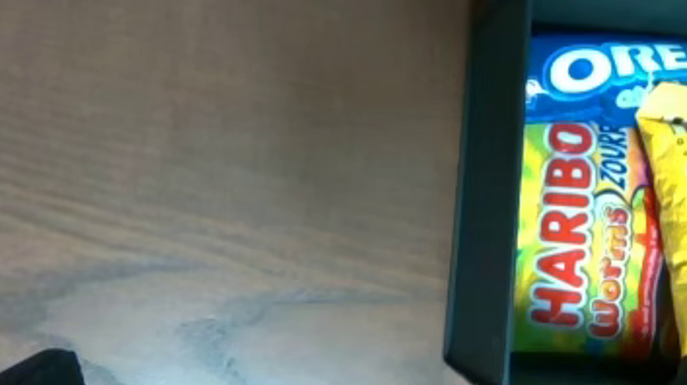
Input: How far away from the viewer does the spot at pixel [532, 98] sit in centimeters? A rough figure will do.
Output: Estimated at 30 cm.
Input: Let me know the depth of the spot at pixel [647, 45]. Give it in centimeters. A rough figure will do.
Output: Its depth is about 29 cm.
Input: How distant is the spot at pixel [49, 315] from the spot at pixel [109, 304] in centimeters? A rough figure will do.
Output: About 3 cm apart.
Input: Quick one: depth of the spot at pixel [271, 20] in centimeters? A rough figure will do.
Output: Looks like 33 cm.
